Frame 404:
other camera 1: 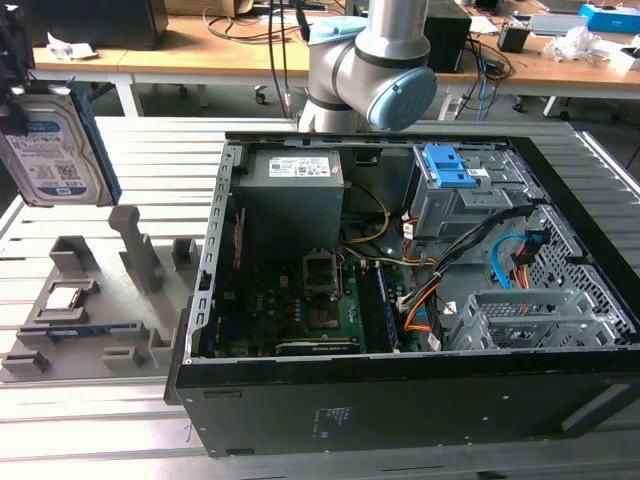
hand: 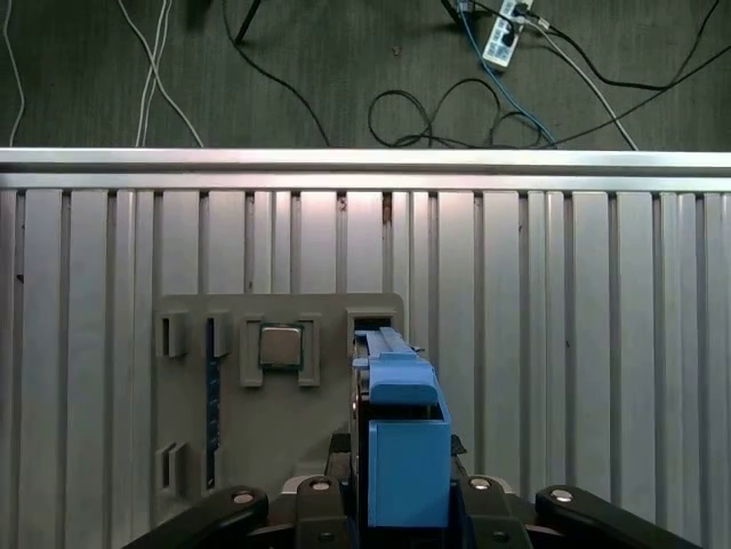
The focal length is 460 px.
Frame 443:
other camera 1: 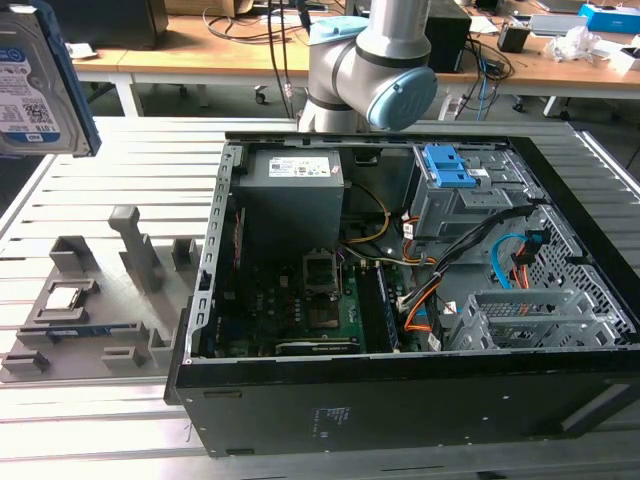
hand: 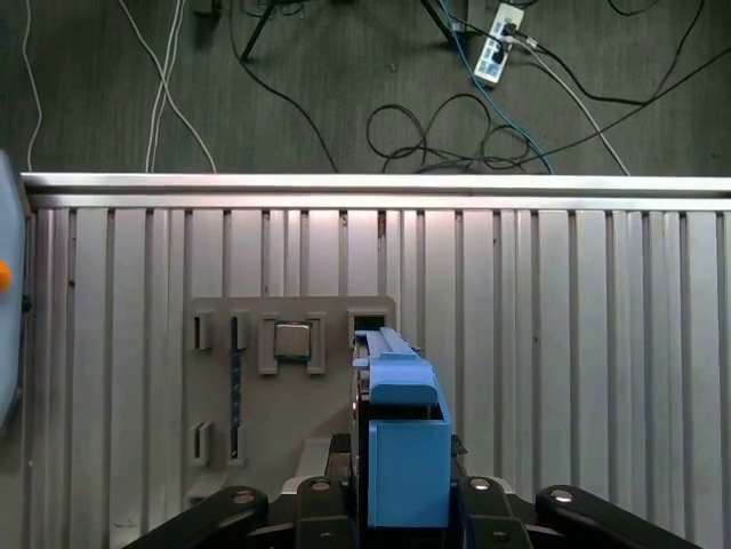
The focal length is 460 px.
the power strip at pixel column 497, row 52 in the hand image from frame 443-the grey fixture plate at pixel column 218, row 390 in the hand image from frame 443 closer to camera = grey fixture plate
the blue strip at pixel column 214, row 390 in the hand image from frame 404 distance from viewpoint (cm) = 36.8
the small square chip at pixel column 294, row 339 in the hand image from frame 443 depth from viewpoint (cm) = 44.4
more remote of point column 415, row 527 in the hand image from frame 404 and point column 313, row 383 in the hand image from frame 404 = point column 313, row 383 in the hand image from frame 404
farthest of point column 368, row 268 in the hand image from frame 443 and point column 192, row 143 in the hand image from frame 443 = point column 192, row 143 in the hand image from frame 443
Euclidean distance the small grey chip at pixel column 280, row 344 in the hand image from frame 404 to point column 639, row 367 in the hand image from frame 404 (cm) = 31.3
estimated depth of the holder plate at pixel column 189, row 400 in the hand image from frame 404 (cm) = 38.2
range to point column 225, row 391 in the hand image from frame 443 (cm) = 45.5
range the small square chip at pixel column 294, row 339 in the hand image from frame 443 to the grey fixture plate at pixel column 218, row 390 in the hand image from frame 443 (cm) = 9.5
